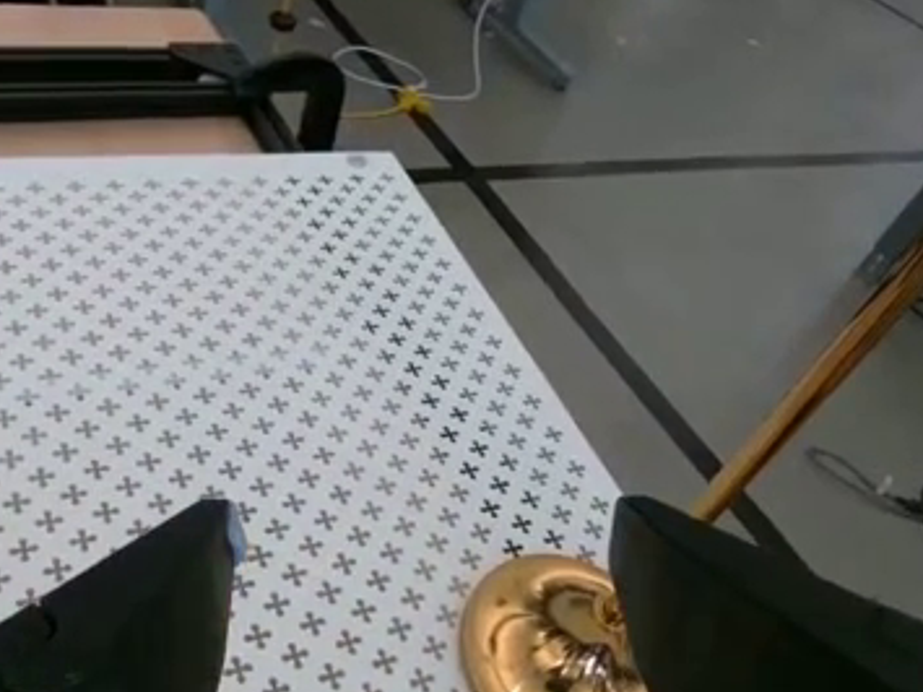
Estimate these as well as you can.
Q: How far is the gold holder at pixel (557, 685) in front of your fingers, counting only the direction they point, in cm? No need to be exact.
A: 9 centimetres
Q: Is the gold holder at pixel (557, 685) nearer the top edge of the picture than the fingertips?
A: no
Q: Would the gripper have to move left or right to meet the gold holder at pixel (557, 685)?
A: right
